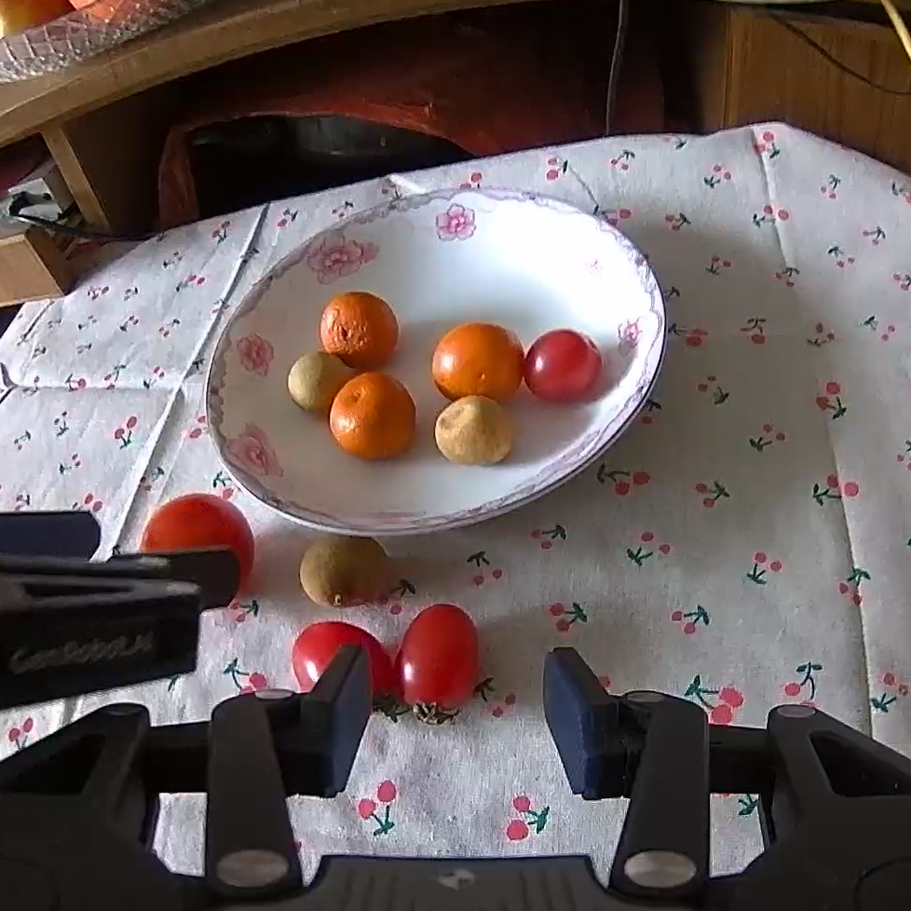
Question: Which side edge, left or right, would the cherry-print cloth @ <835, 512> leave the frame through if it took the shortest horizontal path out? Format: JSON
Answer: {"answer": "right"}

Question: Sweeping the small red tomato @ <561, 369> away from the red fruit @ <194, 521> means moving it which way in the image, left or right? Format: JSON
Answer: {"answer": "right"}

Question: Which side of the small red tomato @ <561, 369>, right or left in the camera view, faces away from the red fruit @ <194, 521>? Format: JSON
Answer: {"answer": "right"}

